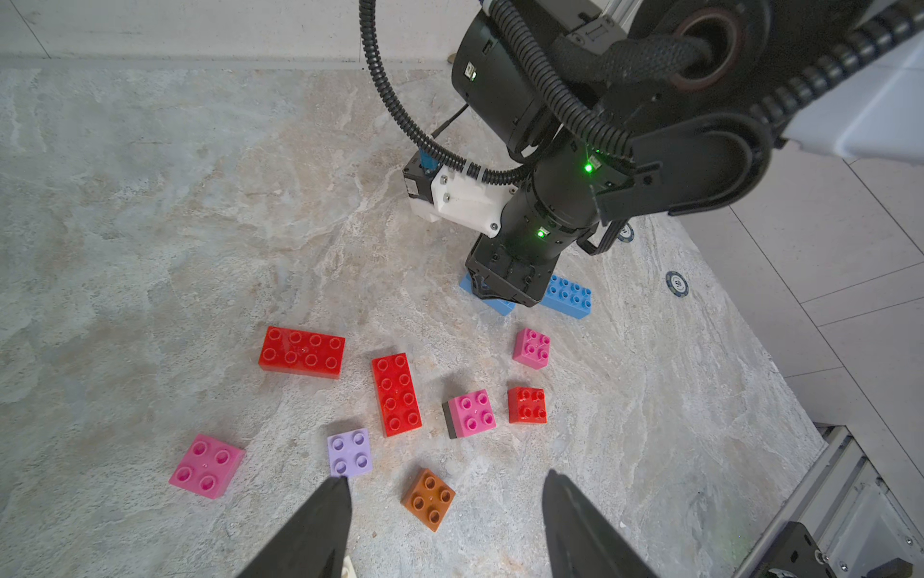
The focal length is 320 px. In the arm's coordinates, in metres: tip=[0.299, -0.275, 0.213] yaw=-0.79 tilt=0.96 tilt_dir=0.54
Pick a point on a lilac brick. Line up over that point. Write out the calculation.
Lilac brick: at (349, 452)
Going straight down, the gripper lands at: (372, 476)
Gap right in the image ≈ -0.021 m
Gap up in the image ≈ 0.016 m
Image right, in the arm's axes = (cos(yaw), sin(yaw)) = (cos(-0.79), sin(-0.79)) = (0.704, -0.710)
Image up, in the arm's axes = (-sin(yaw), cos(yaw)) = (0.710, 0.704)
Move = gap right × image right + gap up × image up = -0.021 × (0.704, -0.710) + 0.016 × (0.710, 0.704) = (-0.003, 0.026) m
Target = tip + move = (0.299, -0.275) + (-0.003, 0.026) = (0.296, -0.249) m
Distance to move = √((-0.003)² + 0.026²) = 0.026 m
Already lined up (within 0.02 m)? 0.026 ≥ 0.02, so no
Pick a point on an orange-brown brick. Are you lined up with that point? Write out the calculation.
Orange-brown brick: at (429, 499)
Going straight down, the gripper lands at: (372, 476)
Gap right in the image ≈ 0.044 m
Gap up in the image ≈ -0.015 m
Image right, in the arm's axes = (cos(yaw), sin(yaw)) = (cos(-0.79), sin(-0.79)) = (0.704, -0.710)
Image up, in the arm's axes = (-sin(yaw), cos(yaw)) = (0.710, 0.704)
Move = gap right × image right + gap up × image up = 0.044 × (0.704, -0.710) + (-0.015) × (0.710, 0.704) = (0.020, -0.042) m
Target = tip + move = (0.299, -0.275) + (0.020, -0.042) = (0.319, -0.317) m
Distance to move = √(0.020² + (-0.042)²) = 0.047 m
Lined up (within 0.02 m)? 0.047 ≥ 0.02, so no
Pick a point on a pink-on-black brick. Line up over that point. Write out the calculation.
Pink-on-black brick: at (469, 412)
Going straight down, the gripper lands at: (372, 476)
Gap right in the image ≈ 0.079 m
Gap up in the image ≈ 0.047 m
Image right, in the arm's axes = (cos(yaw), sin(yaw)) = (cos(-0.79), sin(-0.79)) = (0.704, -0.710)
Image up, in the arm's axes = (-sin(yaw), cos(yaw)) = (0.710, 0.704)
Move = gap right × image right + gap up × image up = 0.079 × (0.704, -0.710) + 0.047 × (0.710, 0.704) = (0.089, -0.023) m
Target = tip + move = (0.299, -0.275) + (0.089, -0.023) = (0.388, -0.298) m
Distance to move = √(0.089² + (-0.023)²) = 0.092 m
Already lined up (within 0.02 m)? 0.092 ≥ 0.02, so no
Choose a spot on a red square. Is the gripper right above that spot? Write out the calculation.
Red square: at (527, 405)
Going straight down, the gripper lands at: (372, 476)
Gap right in the image ≈ 0.143 m
Gap up in the image ≈ 0.056 m
Image right, in the arm's axes = (cos(yaw), sin(yaw)) = (cos(-0.79), sin(-0.79)) = (0.704, -0.710)
Image up, in the arm's axes = (-sin(yaw), cos(yaw)) = (0.710, 0.704)
Move = gap right × image right + gap up × image up = 0.143 × (0.704, -0.710) + 0.056 × (0.710, 0.704) = (0.140, -0.062) m
Target = tip + move = (0.299, -0.275) + (0.140, -0.062) = (0.439, -0.337) m
Distance to move = √(0.140² + (-0.062)²) = 0.153 m
Lined up (within 0.02 m)? 0.153 ≥ 0.02, so no
